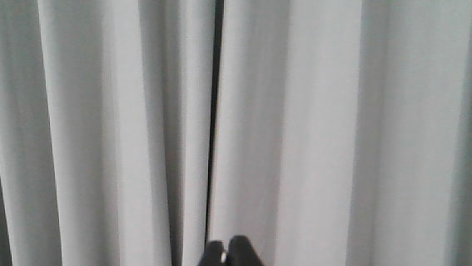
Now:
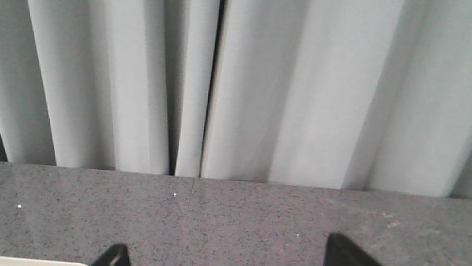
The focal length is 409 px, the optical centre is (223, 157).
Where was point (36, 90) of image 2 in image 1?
[51, 227]
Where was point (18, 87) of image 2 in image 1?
[36, 225]
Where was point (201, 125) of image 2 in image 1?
[202, 243]
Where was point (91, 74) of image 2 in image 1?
[102, 207]
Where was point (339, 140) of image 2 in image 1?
[330, 247]
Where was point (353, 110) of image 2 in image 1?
[337, 216]
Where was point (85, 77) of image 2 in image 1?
[96, 210]
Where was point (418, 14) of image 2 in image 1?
[372, 131]
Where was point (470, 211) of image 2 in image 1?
out of view
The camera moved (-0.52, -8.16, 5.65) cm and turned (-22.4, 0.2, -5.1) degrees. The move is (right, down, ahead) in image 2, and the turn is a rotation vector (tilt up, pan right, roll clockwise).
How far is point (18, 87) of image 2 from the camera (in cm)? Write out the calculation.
Same point in image 1: (36, 225)
Lens distortion: small
Corrected for the turn = (36, 225) rotated by (22.4, -0.2, 5.1) degrees = (32, 45)
Shift in y = 45 − 87 = -42 px
Pixels from centre = 45 − 157 = -112 px
Depth = (focal length × move down − pixels from centre × move ahead) / shift = (409 × (-8.16) − (-112) × 5.65) / (-42) = (-3337.44 − (-632.8)) / (-42) = -2704.64 / (-42) = 64.4 cm
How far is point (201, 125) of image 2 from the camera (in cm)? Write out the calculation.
Same point in image 1: (202, 243)
Lens distortion: small
Corrected for the turn = (202, 243) rotated by (22.4, -0.2, 5.1) degrees = (200, 79)
Shift in y = 79 − 125 = -46 px
Pixels from centre = 79 − 157 = -78 px
Depth = (focal length × move down − pixels from centre × move ahead) / shift = (409 × (-8.16) − (-78) × 5.65) / (-46) = (-3337.44 − (-440.7)) / (-46) = -2896.74 / (-46) = 63.0 cm
